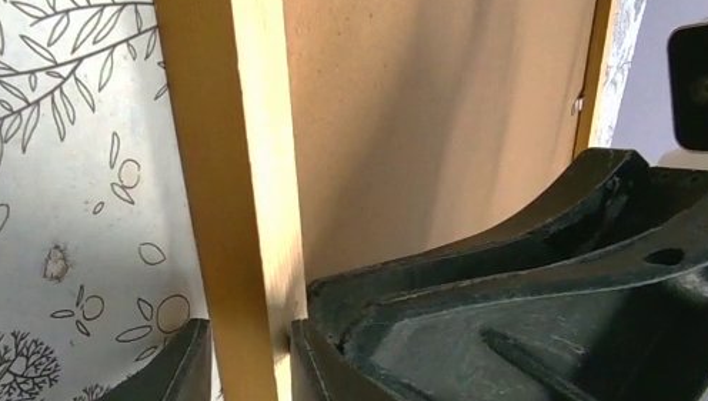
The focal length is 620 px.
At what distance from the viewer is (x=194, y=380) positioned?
102mm

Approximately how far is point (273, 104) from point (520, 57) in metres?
0.215

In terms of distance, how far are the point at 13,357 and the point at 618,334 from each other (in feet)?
0.465

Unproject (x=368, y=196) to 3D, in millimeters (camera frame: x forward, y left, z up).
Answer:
(203, -4, 1)

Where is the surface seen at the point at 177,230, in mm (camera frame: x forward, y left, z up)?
(136, 40, -7)

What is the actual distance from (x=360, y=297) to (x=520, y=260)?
0.052 meters

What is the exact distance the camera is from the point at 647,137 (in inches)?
25.23

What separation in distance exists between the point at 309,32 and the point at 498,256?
84mm

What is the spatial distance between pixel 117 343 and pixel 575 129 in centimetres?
39.5

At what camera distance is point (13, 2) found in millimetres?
94

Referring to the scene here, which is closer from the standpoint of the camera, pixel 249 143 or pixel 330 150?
pixel 249 143

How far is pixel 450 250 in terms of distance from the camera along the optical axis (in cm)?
18.1

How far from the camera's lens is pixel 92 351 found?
12.0 centimetres

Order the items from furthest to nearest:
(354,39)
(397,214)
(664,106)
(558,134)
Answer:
(664,106)
(558,134)
(397,214)
(354,39)

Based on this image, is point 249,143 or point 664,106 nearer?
point 249,143

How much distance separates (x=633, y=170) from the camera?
0.206 metres

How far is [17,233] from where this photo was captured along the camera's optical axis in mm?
101

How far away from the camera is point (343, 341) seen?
0.140 meters

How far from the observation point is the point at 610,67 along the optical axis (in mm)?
530

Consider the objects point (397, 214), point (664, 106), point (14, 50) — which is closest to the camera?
point (14, 50)

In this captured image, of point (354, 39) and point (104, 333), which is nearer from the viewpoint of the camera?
point (104, 333)

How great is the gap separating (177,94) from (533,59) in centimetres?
24.6

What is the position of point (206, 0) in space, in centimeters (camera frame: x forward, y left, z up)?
(11.3, 2.7, 3.7)
